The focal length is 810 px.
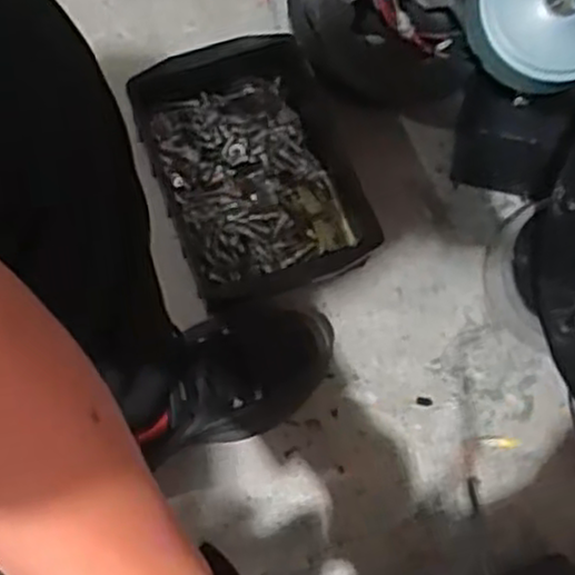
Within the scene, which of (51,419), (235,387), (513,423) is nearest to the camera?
(51,419)

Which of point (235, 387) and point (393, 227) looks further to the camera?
point (393, 227)

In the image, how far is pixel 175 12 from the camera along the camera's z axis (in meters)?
0.915

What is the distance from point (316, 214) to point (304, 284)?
7.6 centimetres

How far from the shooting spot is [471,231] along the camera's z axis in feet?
2.759

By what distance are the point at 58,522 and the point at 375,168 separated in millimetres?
631

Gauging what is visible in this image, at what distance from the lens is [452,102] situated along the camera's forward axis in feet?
2.867

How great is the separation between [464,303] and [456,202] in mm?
102

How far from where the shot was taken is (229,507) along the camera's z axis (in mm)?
726

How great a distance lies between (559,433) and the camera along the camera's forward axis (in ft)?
2.602

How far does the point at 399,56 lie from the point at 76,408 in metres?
0.612

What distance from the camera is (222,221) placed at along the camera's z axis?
78.0cm

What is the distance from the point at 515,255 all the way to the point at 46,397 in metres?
0.602

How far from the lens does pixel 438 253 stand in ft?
2.734

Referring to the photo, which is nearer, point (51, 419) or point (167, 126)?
point (51, 419)

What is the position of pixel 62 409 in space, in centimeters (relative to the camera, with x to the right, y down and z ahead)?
(-7.1, 3.8, 24.8)

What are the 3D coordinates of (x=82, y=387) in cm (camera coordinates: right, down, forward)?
(-6.7, 3.3, 26.1)

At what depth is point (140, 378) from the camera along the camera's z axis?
1.833 ft

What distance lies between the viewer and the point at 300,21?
81.3 cm

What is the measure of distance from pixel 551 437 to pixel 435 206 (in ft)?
0.818

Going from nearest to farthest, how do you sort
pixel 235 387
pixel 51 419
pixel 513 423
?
pixel 51 419 < pixel 235 387 < pixel 513 423

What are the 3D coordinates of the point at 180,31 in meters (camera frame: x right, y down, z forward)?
(-0.119, -0.279, 0.906)

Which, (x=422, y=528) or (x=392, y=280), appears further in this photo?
(x=392, y=280)
